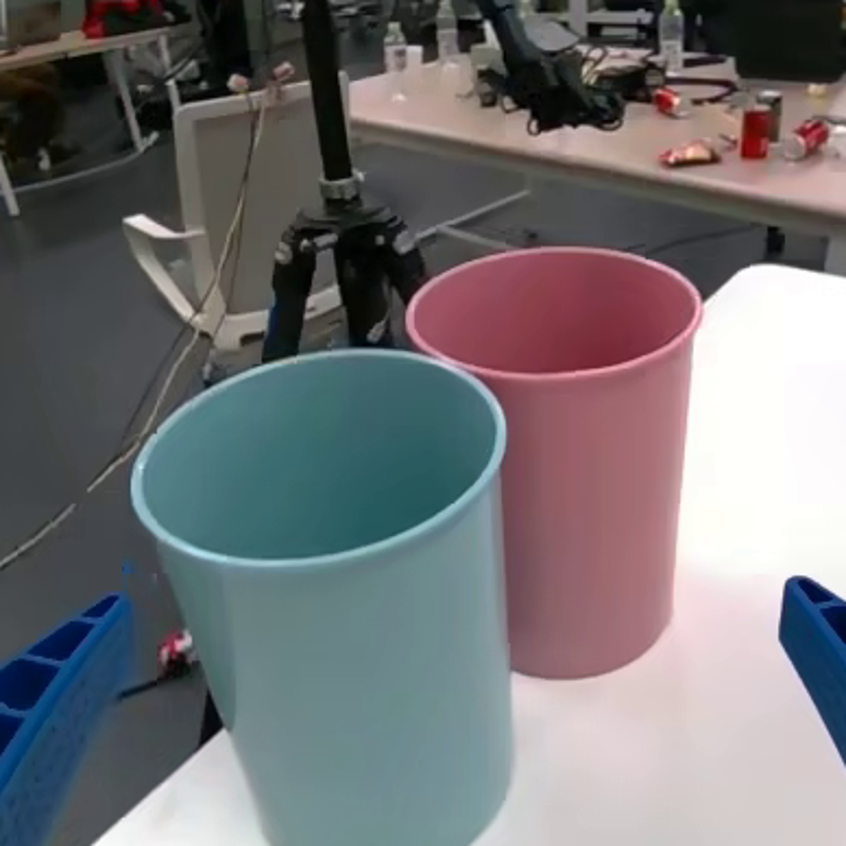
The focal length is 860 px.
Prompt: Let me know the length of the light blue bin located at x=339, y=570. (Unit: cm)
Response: 26 centimeters.

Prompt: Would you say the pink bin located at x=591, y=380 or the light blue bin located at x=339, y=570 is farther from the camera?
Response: The pink bin.

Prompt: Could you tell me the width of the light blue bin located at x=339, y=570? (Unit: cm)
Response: 14 centimeters.

